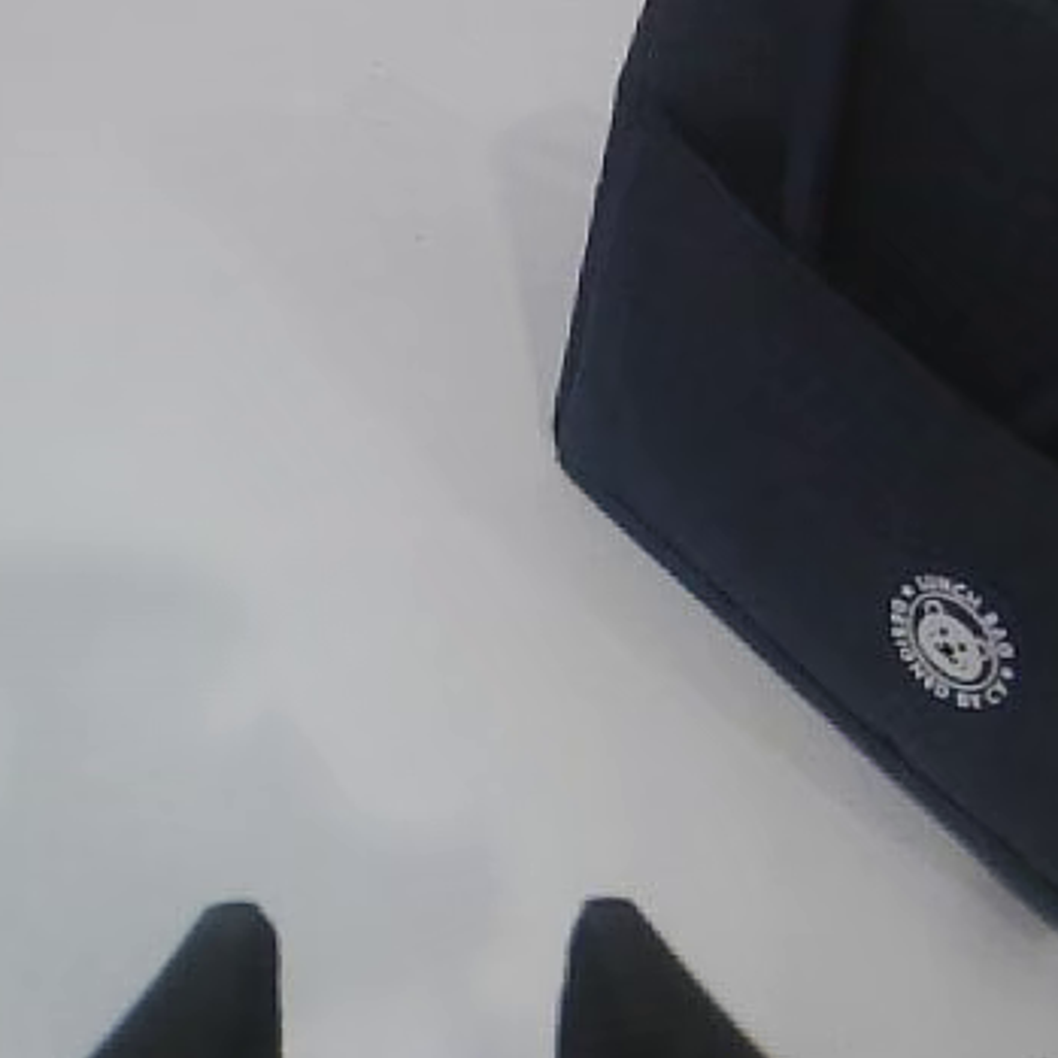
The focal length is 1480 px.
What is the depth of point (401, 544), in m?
0.319
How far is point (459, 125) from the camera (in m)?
0.423
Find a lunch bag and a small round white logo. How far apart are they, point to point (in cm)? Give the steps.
Lunch bag: at (1001, 392), depth ~ 22.4 cm
Small round white logo: at (962, 635), depth ~ 24.4 cm
Offset across the image ~ 3.7 cm
Depth offset = 24.4 - 22.4 = 2.0 cm
Straight-line distance = sqrt(offset across the image**2 + depth offset**2) = sqrt(3.7**2 + 2.0**2) = 4.2 cm
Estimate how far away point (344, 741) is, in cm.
28.6
